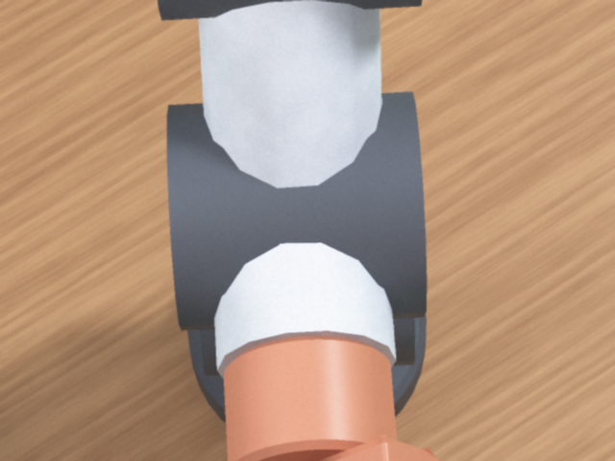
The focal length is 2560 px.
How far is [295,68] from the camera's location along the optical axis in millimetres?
1003

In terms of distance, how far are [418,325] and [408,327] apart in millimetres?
104

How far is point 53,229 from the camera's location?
1.39 metres

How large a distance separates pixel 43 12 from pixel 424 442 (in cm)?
32.7

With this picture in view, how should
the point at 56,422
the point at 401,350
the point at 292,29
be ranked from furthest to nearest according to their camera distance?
the point at 56,422
the point at 401,350
the point at 292,29

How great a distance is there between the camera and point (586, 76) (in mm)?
1415

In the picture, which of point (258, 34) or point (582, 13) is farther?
point (582, 13)

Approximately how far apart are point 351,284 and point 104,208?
386 mm

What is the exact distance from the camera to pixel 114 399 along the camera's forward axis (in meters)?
1.35

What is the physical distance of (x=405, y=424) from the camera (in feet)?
4.41

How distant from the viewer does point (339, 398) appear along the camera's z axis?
1005 millimetres

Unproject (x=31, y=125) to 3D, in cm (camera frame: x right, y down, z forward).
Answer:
(-15.2, -5.8, 140.9)

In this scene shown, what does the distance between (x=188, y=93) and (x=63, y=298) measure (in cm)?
13.7

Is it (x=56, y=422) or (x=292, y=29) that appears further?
(x=56, y=422)

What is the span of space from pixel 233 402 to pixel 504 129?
425 mm

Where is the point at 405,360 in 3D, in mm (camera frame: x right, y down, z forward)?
(47, 63, 1243)

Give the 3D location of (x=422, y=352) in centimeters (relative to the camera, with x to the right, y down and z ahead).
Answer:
(6.0, 6.3, 132.4)

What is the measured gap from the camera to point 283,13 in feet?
3.25

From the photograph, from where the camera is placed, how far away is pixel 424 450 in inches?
39.46

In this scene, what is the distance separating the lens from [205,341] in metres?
1.22

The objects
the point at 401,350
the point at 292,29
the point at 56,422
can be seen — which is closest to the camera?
the point at 292,29

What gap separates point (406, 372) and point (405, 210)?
29.9 centimetres
